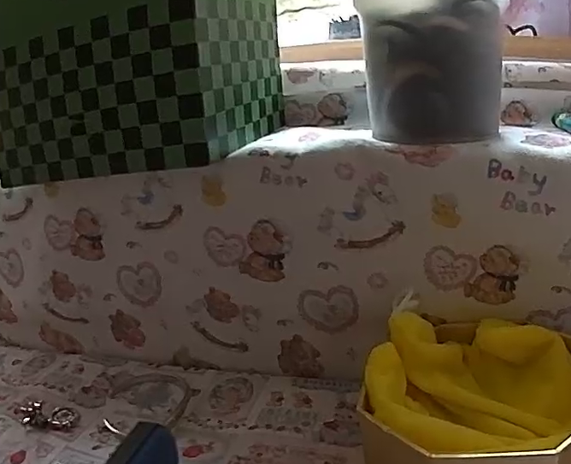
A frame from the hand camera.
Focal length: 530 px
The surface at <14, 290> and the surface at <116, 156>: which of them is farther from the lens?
The surface at <14, 290>.
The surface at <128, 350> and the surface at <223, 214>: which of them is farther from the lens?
The surface at <128, 350>.
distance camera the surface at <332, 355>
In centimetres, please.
31.3 centimeters.
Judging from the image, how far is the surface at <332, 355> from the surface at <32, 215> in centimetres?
23.9 centimeters.
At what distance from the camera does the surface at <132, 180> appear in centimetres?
31.8 centimeters.
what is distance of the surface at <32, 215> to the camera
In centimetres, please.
35.7 centimeters.
